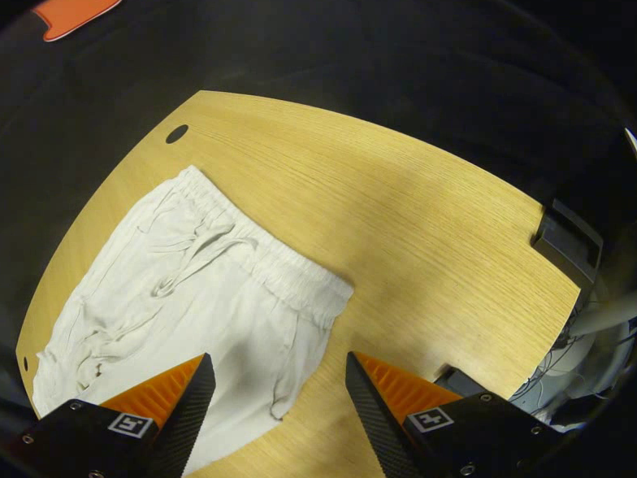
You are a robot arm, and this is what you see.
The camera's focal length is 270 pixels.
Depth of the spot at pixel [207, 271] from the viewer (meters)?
~0.231 meters
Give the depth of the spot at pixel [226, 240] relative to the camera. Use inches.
~9.5 inches
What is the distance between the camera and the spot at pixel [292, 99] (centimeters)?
~59.2 centimeters
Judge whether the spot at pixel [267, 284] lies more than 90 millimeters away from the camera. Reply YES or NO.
YES
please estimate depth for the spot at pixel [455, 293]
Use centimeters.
~18.4 centimeters
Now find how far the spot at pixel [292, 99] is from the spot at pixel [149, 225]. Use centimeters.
~52.6 centimeters
